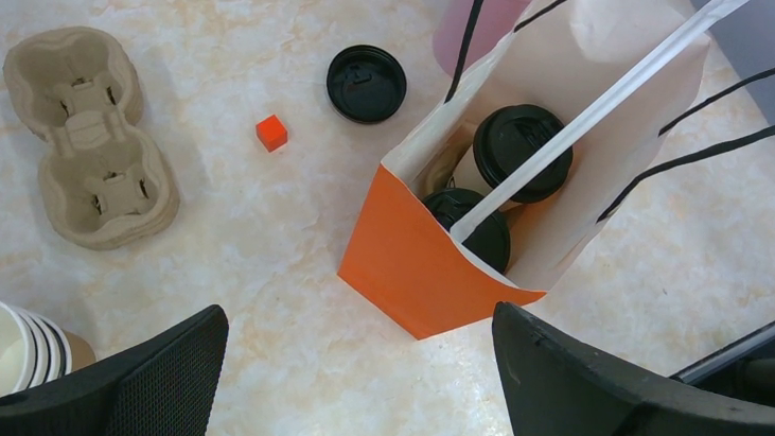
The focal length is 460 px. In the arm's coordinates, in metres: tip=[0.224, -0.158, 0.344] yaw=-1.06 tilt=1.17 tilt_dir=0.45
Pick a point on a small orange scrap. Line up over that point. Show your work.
Small orange scrap: pixel (268, 127)
Going straight down, the gripper lands at: (312, 369)
Offset right in the picture ≈ -0.056 m
Offset up in the picture ≈ 0.249 m
Picture right, in the arm's axes = (cos(yaw), sin(yaw)) = (cos(-1.06), sin(-1.06)) = (0.489, -0.872)
Picture up, in the arm's axes = (-sin(yaw), cos(yaw)) = (0.872, 0.489)
Move = offset right * picture right + offset up * picture up = -0.056 * (0.489, -0.872) + 0.249 * (0.872, 0.489) = (0.190, 0.171) m
Target = tip + move = (0.224, -0.158) + (0.190, 0.171) = (0.414, 0.013) m
Length of the move = sqrt(0.190^2 + 0.171^2) = 0.256 m
Lined up already (within 0.02 m)? 0.256 >= 0.02, so no
